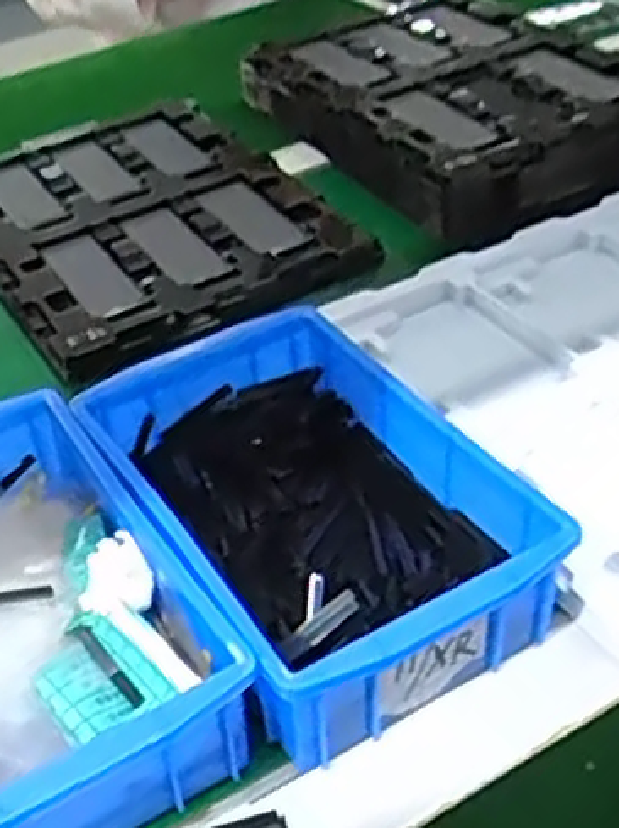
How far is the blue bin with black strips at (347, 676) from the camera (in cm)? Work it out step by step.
Opposite edges: (233, 327), (454, 687)
True span ≈ 18.5 cm
Apparent span = √((454 - 233)² + (687 - 327)²) = 422 px
Focal length ≈ 1110 px
Depth = focal length × true span / apparent span = 1110 × 18.5 / 422 = 48.7 cm
